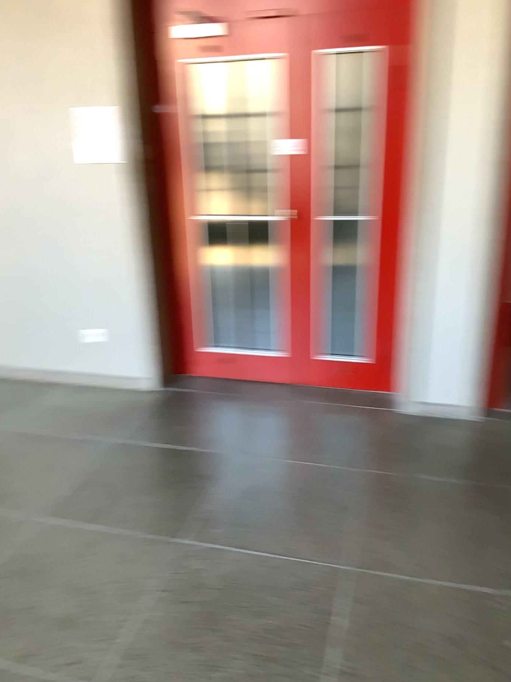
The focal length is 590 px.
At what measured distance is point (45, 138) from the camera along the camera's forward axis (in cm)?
344

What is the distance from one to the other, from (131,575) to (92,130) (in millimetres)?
2386

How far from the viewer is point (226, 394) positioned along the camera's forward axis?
3.72 m

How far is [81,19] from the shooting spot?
3.26 metres

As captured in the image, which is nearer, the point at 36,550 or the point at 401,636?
the point at 401,636

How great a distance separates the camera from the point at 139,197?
143 inches

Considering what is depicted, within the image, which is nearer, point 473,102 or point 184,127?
point 473,102

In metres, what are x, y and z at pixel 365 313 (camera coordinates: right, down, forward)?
(0.65, -0.16, 3.51)

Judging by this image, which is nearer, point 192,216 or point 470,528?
point 470,528

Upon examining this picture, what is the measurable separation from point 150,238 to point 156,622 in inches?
90.9

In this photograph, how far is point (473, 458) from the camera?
290cm

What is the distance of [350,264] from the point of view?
11.4ft

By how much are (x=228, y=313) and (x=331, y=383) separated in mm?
799

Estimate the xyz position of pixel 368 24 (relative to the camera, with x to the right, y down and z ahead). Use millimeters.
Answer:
(582, -1639, 3042)

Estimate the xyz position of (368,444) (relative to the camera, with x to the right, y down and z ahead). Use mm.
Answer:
(581, 535, 3071)

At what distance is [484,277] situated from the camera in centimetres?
310

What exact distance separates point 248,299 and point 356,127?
1218 mm

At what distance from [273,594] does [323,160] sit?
228 centimetres

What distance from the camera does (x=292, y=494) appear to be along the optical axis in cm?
268

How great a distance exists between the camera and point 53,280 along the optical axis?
12.2 feet

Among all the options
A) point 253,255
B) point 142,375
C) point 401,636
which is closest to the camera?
point 401,636

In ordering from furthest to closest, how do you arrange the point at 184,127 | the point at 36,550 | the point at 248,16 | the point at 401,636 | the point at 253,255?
the point at 253,255 → the point at 184,127 → the point at 248,16 → the point at 36,550 → the point at 401,636

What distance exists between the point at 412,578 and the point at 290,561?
449 millimetres
